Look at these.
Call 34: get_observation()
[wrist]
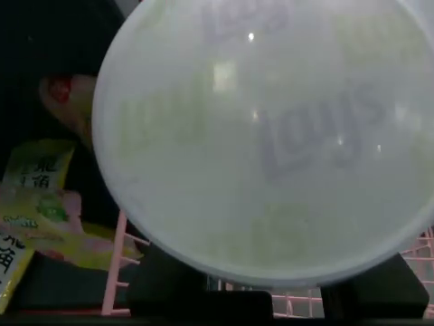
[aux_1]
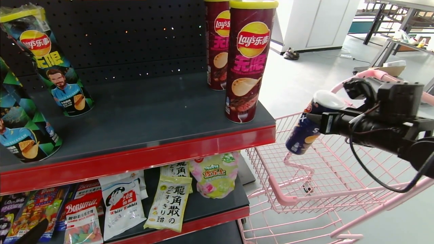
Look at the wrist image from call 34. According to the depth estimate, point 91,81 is 15.6 inches from the camera.
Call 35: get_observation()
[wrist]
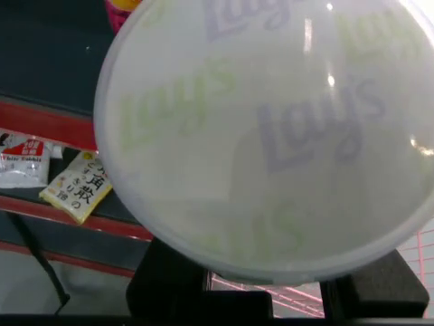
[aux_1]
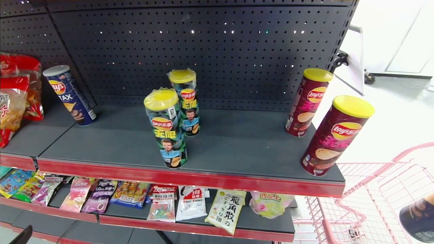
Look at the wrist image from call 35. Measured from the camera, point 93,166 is 29.8 inches away.
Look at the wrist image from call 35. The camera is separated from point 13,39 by 16.0 inches.
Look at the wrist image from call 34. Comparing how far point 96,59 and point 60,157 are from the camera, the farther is point 60,157.
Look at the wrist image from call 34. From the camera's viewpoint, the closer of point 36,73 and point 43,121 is point 36,73.
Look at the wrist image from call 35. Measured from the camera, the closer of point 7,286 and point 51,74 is point 51,74.
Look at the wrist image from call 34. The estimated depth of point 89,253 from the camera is 16.3 inches.
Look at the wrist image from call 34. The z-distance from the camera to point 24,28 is 14.1 inches.
